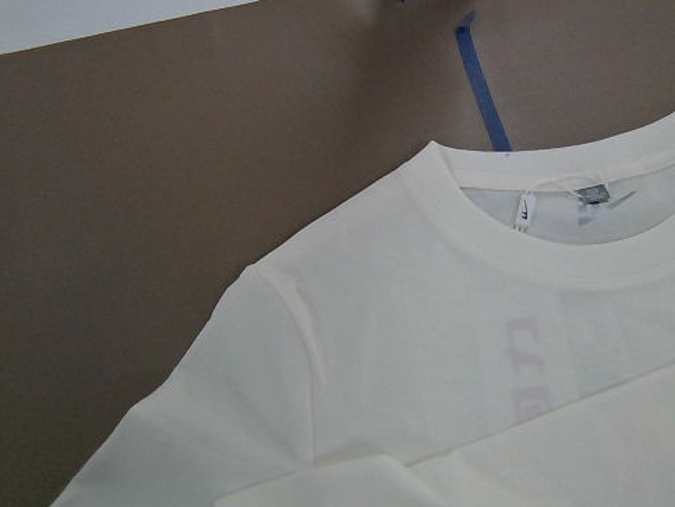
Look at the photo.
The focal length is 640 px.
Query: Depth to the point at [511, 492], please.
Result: The camera is 32.1cm from the point at [511, 492].
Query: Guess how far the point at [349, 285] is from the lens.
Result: 36.0cm.
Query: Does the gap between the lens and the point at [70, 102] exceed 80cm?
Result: no
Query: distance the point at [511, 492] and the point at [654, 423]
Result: Somewhere around 8.2cm.
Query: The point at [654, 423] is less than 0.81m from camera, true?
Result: yes
